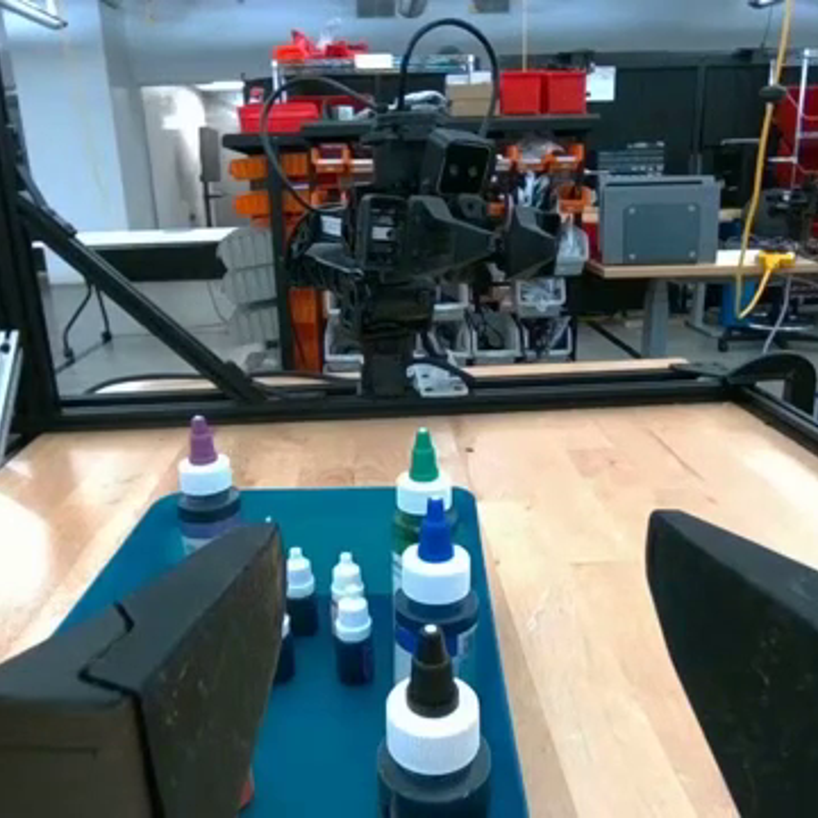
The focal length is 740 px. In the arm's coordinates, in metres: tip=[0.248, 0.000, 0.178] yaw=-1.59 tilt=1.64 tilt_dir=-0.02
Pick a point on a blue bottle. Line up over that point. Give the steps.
Blue bottle: at (432, 598)
Going straight down, the gripper lands: below the picture
Gap right in the picture: about -0.002 m
Gap up in the picture: about 0.147 m
Picture right, in the arm's axes = (cos(yaw), sin(yaw)) = (cos(-1.59), sin(-1.59)) = (-0.019, -1.000)
Picture up, in the arm's axes = (-sin(yaw), cos(yaw)) = (1.000, -0.019)
Move = gap right * picture right + gap up * picture up = -0.002 * (-0.019, -1.000) + 0.147 * (1.000, -0.019) = (0.147, -0.001) m
New position = tip + move = (0.248, 0.000) + (0.147, -0.001) = (0.395, -0.001) m
Distance to move = sqrt(0.147^2 + (-0.001)^2) = 0.147 m
Lined up before the move (within 0.02 m)? 0.147 >= 0.02, so no
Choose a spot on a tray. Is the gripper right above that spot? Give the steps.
Tray: at (321, 716)
Going straight down, the gripper lands: below the picture
Gap right in the picture: about -0.055 m
Gap up in the picture: about 0.196 m
Picture right, in the arm's axes = (cos(yaw), sin(yaw)) = (cos(-1.59), sin(-1.59)) = (-0.019, -1.000)
Picture up, in the arm's axes = (-sin(yaw), cos(yaw)) = (1.000, -0.019)
Move = gap right * picture right + gap up * picture up = -0.055 * (-0.019, -1.000) + 0.196 * (1.000, -0.019) = (0.197, 0.051) m
New position = tip + move = (0.248, 0.000) + (0.197, 0.051) = (0.445, 0.051) m
Distance to move = sqrt(0.197^2 + 0.051^2) = 0.203 m
Lined up (within 0.02 m)? 0.203 >= 0.02, so no
